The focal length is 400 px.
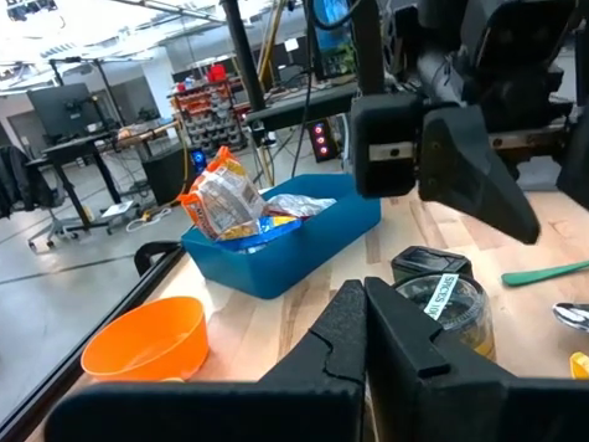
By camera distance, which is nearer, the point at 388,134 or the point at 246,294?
the point at 388,134

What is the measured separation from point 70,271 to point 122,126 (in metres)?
1.834

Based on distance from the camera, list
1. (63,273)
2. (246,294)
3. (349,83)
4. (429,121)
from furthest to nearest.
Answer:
(63,273) → (349,83) → (246,294) → (429,121)

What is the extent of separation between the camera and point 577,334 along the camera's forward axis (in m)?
0.291

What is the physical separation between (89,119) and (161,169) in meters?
0.818

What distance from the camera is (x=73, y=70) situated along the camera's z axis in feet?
15.590

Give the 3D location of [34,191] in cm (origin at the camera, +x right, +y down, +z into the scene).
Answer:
(-235.2, -26.3, 379.5)

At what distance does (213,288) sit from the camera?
1.808 ft

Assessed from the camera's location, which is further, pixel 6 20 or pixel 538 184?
pixel 6 20

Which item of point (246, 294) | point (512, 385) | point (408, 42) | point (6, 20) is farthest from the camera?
point (6, 20)

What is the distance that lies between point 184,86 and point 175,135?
61.7 cm

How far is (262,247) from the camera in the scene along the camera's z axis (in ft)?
1.515

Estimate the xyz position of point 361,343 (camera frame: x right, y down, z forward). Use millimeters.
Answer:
(12, 21, 69)

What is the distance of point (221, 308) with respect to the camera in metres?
0.498

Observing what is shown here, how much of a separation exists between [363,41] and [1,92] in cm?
554.1

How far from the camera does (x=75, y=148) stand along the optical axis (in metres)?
3.839

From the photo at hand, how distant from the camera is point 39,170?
384.6 centimetres

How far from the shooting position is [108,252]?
366.5 cm

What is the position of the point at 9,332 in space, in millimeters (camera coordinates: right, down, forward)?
(-1904, 745, 2803)

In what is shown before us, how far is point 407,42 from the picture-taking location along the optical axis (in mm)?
324

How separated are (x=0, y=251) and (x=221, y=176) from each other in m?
5.376

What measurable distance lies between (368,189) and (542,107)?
109 millimetres

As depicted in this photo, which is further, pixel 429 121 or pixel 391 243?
pixel 391 243
